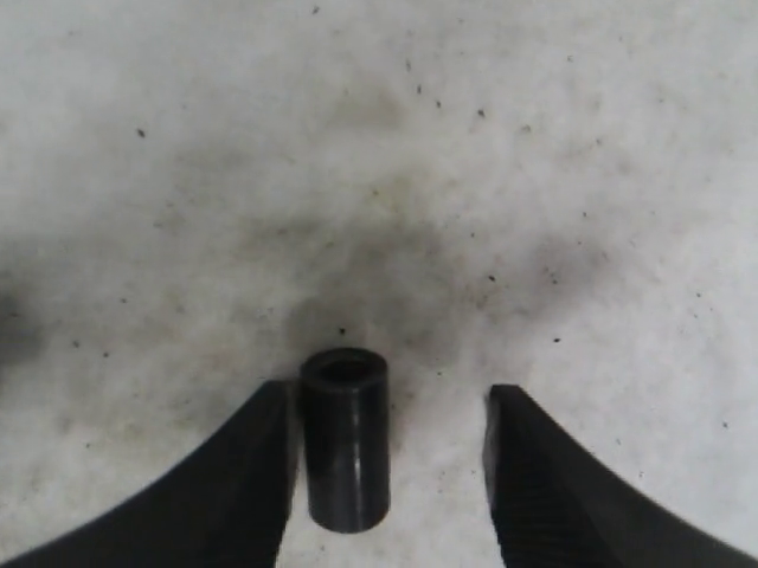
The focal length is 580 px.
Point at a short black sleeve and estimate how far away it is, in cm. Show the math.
Location: (346, 454)
Opposite edges: (342, 348), (347, 532)
Span in pixels = sqrt((347 - 342)**2 + (532 - 348)**2) = 184 px
Actual span ~ 3.6 cm
Distance = focal length * actual span / span in pixels = 580 * 3.6 / 184 = 11.3 cm
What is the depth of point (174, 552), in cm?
6.2
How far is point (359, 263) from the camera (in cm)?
12.0
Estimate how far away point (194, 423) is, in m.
0.118
